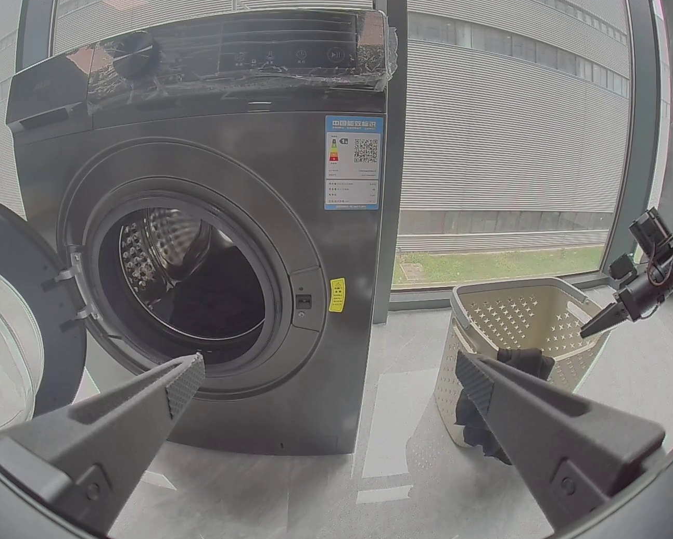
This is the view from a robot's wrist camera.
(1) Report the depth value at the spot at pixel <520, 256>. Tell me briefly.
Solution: Relative to the camera, the spot at pixel <520, 256> sits at a depth of 114.6 centimeters.
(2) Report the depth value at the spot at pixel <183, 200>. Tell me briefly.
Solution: Relative to the camera, the spot at pixel <183, 200> sits at a depth of 30.5 centimeters.
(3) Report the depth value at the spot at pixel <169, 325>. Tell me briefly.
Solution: Relative to the camera, the spot at pixel <169, 325> sits at a depth of 49.4 centimeters.
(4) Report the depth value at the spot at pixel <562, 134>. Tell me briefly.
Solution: Relative to the camera, the spot at pixel <562, 134> sits at a depth of 87.4 centimeters.
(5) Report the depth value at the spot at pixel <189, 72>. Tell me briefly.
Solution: Relative to the camera, the spot at pixel <189, 72> sits at a depth of 22.2 centimeters.
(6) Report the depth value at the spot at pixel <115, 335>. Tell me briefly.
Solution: Relative to the camera, the spot at pixel <115, 335> sits at a depth of 40.8 centimeters.
